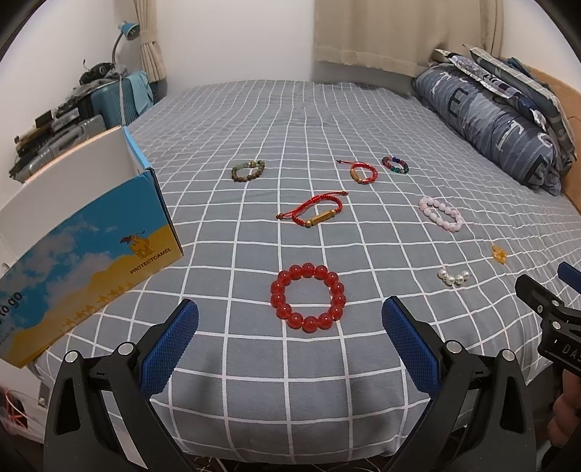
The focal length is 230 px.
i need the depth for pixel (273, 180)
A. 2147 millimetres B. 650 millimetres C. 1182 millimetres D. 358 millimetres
D
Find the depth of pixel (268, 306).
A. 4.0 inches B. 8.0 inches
B
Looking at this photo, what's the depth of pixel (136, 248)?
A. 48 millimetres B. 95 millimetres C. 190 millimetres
C
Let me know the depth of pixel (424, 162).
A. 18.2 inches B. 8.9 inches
A
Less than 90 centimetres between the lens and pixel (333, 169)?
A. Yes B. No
A
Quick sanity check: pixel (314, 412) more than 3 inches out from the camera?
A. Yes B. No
A
